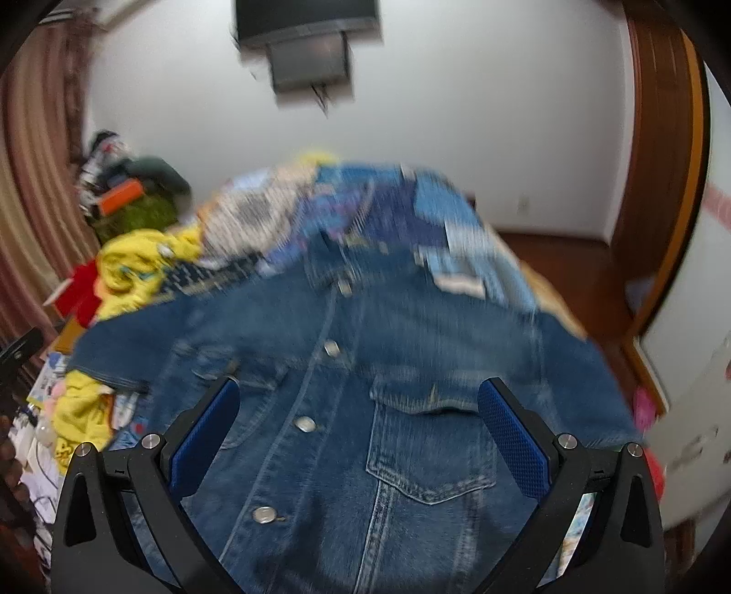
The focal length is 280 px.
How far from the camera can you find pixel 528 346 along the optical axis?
0.950 ft

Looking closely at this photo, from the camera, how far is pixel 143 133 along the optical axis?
3.866 feet

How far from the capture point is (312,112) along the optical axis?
1.226 metres

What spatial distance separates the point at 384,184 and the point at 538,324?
52.0 cm

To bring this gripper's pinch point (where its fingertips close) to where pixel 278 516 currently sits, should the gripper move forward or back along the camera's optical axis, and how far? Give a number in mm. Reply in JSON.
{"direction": "forward", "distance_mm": 26}

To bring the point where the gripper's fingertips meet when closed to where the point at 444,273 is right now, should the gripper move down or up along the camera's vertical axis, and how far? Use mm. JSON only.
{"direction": "up", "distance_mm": 86}

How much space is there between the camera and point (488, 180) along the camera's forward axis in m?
1.418

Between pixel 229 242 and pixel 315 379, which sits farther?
pixel 229 242

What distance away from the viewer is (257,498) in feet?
0.554

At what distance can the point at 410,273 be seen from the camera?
410 mm

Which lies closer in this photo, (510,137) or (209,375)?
(209,375)

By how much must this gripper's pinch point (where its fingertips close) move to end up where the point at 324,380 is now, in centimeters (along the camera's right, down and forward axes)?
(-3.6, 4.7, 16.6)

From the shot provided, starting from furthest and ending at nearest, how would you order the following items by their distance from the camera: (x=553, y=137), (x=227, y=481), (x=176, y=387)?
(x=553, y=137) > (x=176, y=387) > (x=227, y=481)

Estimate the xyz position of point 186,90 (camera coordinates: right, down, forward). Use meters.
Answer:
(-0.989, -1.235, 1.057)

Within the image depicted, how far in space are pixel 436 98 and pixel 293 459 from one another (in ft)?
5.208

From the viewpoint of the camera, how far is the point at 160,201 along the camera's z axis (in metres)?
1.346

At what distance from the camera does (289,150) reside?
1.364 m

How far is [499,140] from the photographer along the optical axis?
125.0 cm

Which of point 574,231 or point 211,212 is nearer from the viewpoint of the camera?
point 211,212

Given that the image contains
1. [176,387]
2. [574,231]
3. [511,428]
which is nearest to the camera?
[511,428]

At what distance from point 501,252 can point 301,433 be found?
0.558 metres

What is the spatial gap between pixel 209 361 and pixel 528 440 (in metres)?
0.354

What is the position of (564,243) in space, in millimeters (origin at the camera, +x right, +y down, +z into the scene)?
(1521, -428, 1607)

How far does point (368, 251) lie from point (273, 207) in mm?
367

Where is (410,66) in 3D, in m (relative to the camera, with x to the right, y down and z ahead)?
(0.275, -1.192, 1.035)

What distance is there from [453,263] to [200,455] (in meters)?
0.517

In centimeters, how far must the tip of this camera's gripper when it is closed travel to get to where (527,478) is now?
8.7
